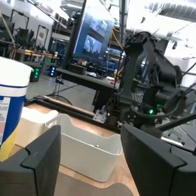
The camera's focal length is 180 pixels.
Question: Along the approach direction, how far is the white bin at x=83, y=152 past the fingertips?
Answer: About 23.3 centimeters

